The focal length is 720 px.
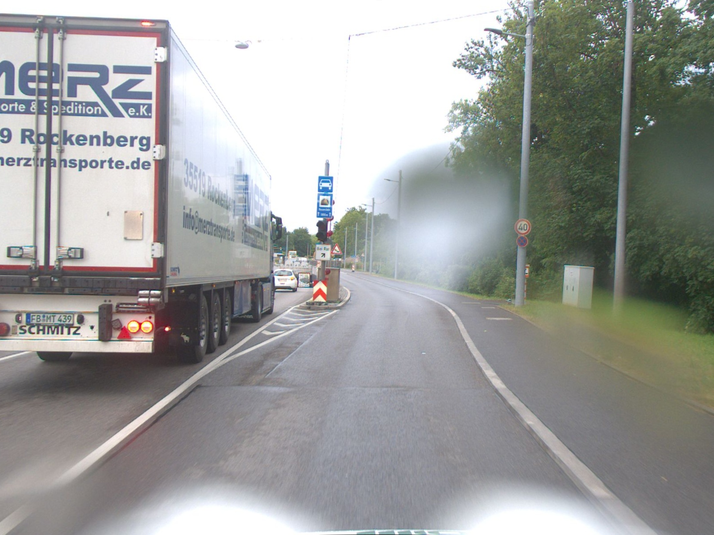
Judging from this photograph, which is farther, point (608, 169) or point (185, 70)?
point (608, 169)

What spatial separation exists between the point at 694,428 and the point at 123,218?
591 cm

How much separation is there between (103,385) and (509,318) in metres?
14.3

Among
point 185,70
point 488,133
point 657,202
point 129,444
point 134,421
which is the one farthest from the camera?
point 488,133

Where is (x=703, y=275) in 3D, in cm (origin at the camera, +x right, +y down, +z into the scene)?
(1164, 25, 2390)

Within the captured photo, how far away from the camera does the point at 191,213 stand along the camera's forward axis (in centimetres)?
932

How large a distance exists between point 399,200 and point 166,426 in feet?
228

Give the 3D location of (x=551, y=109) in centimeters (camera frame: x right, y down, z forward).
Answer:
(873, -676, 3203)

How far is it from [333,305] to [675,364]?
16859mm

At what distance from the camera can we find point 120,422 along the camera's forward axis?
23.8ft

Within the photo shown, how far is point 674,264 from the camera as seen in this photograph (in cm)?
2571

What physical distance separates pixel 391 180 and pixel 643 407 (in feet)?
226

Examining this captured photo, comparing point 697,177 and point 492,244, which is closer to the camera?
point 697,177

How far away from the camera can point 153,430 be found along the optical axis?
6.85 m

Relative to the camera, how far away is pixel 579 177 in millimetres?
28723

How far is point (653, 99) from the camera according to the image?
98.7ft

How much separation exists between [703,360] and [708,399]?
4.13 m

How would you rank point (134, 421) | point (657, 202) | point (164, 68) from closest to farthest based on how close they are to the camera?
point (134, 421)
point (164, 68)
point (657, 202)

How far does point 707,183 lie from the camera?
82.0ft

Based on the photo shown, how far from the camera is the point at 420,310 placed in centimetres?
2607

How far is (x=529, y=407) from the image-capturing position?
301 inches

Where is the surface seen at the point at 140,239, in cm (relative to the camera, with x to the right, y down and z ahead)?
(-222, -27, 746)

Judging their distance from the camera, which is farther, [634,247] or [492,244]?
[492,244]
